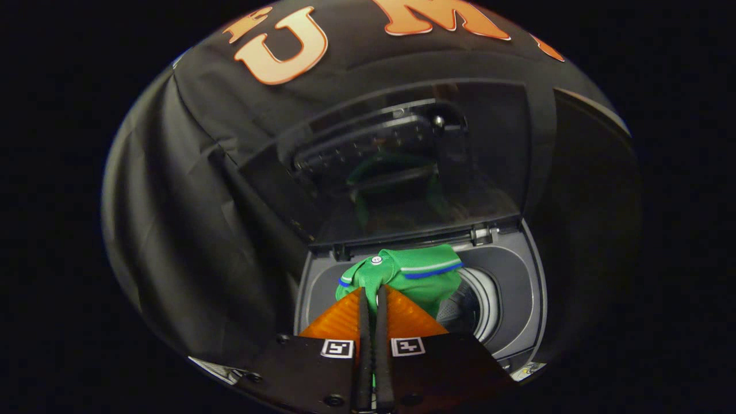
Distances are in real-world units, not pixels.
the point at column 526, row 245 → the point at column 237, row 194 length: 844 mm
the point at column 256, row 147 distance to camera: 553 mm
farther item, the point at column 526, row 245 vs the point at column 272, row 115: The point at column 272, row 115
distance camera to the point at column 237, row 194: 565 mm
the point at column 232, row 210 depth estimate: 542 mm
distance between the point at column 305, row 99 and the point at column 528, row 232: 640 mm
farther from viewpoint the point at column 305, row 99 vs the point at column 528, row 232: The point at column 305, row 99
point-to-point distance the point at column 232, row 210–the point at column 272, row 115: 418 mm
